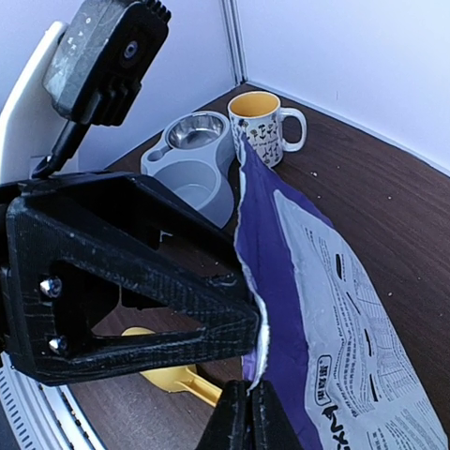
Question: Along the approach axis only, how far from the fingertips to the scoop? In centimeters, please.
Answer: Roughly 17.6 cm.

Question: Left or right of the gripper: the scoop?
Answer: Left.

